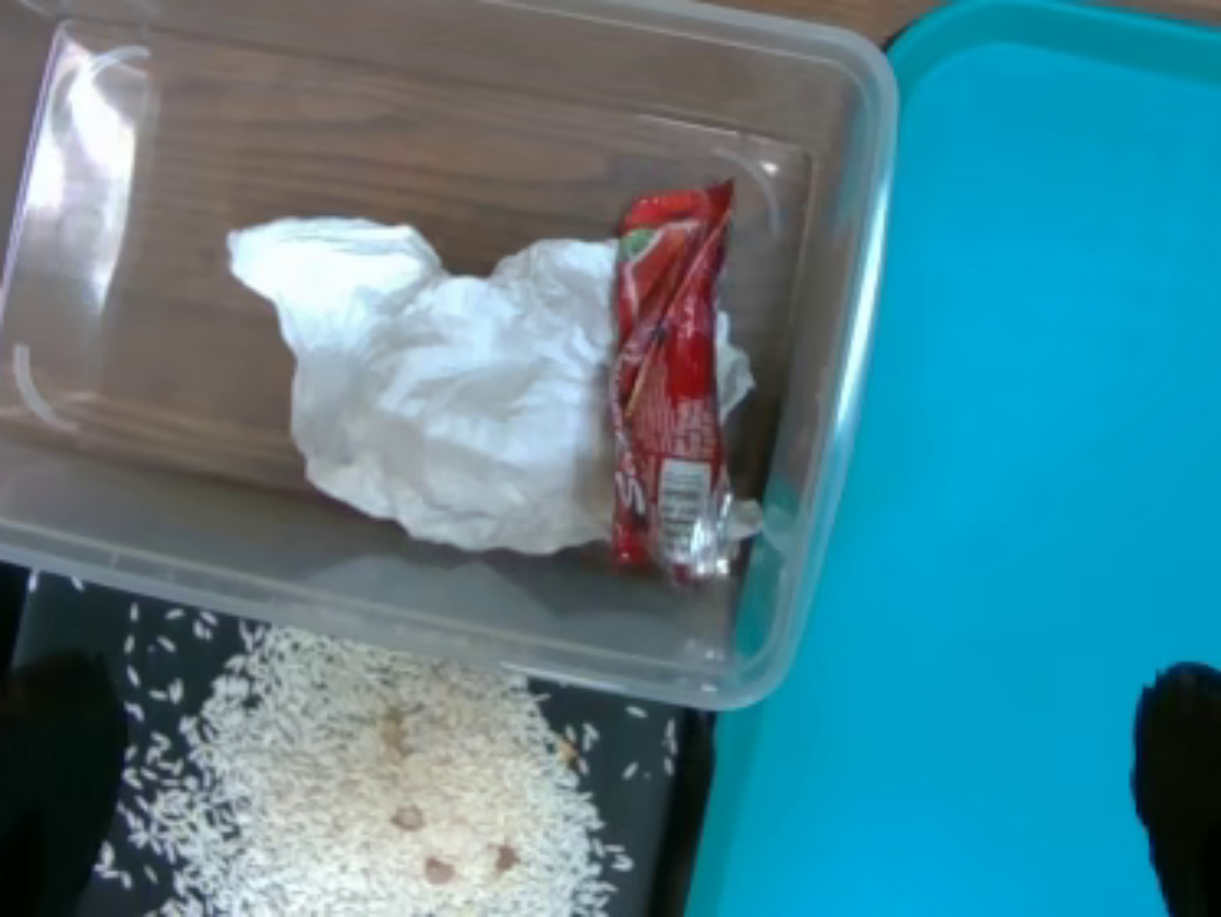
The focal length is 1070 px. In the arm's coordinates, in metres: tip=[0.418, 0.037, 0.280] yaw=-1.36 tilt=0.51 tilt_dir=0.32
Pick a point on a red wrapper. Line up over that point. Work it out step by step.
Red wrapper: at (672, 496)
Going straight down, the gripper lands at: (674, 470)
Offset right in the image ≈ -0.001 m
Offset up in the image ≈ -0.008 m
Image right, in the arm's axes = (cos(yaw), sin(yaw)) = (cos(-1.36), sin(-1.36)) = (0.209, -0.978)
Image up, in the arm's axes = (-sin(yaw), cos(yaw)) = (0.978, 0.209)
Move = offset right × image right + offset up × image up = -0.001 × (0.209, -0.978) + (-0.008) × (0.978, 0.209) = (-0.008, -0.001) m
Goal = tip + move = (0.418, 0.037) + (-0.008, -0.001) = (0.410, 0.036) m
Distance to move = √((-0.008)² + (-0.001)²) = 0.008 m
Lined up to begin with (within 0.02 m)? 0.008 < 0.02, so yes
